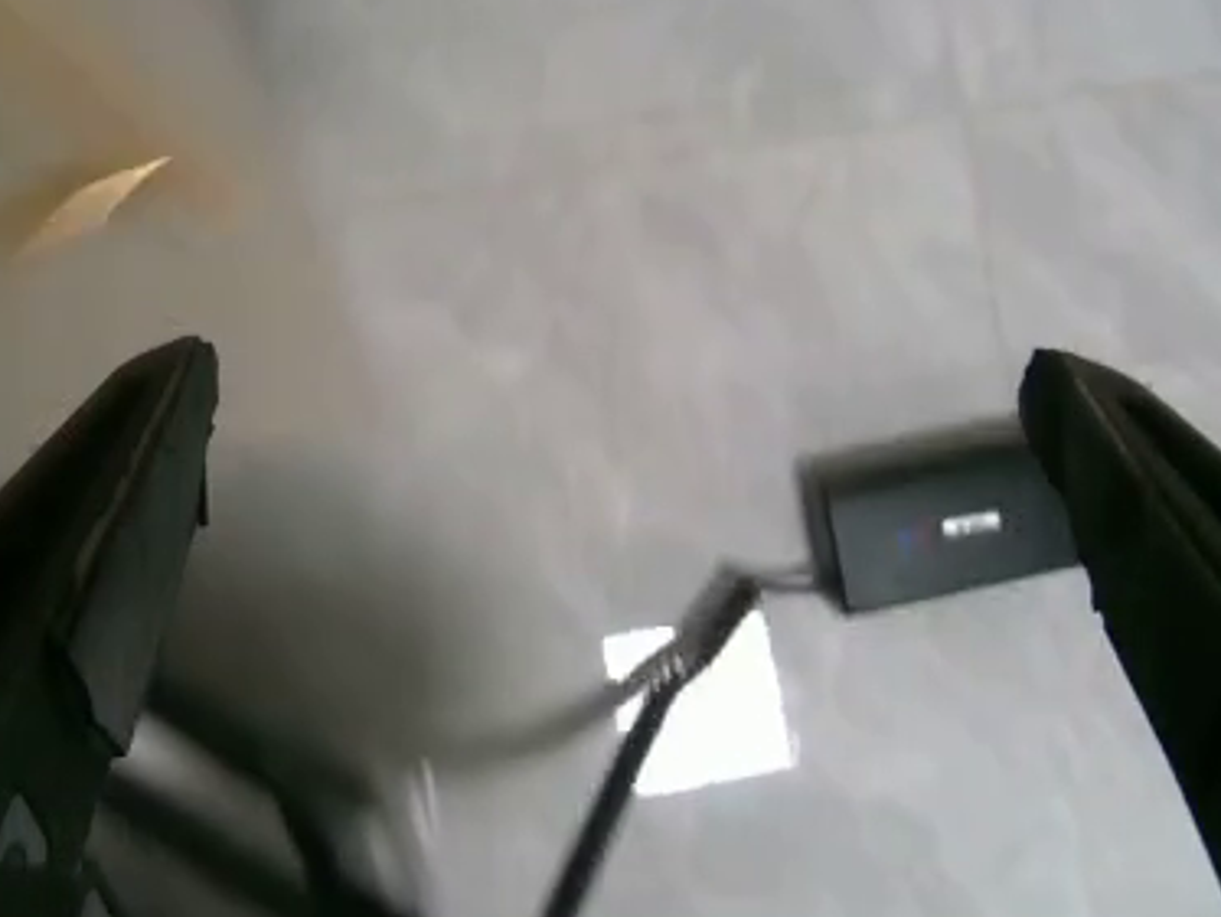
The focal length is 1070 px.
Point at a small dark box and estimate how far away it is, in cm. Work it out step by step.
Location: (932, 507)
Edges: (921, 439), (952, 592)
Span in pixels = √((952 − 921)² + (592 − 439)²) = 156 px
Actual span ≈ 11.4 cm
Distance from the camera = focal length × actual span ÷ span in pixels = 1070 × 11.4 ÷ 156 = 78.2 cm
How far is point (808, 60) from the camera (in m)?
0.782
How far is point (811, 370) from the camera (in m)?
0.777
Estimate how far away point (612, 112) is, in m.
0.774
